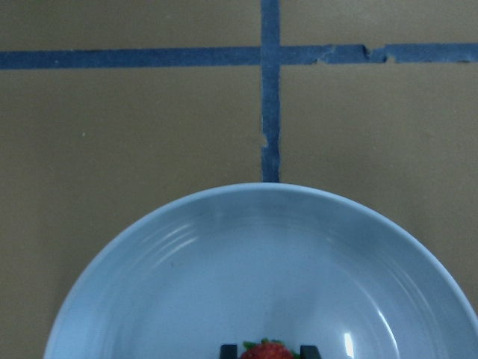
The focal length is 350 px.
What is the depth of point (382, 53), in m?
0.17
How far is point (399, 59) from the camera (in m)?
0.17
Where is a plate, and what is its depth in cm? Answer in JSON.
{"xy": [234, 263], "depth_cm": 16.9}
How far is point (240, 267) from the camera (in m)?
0.17
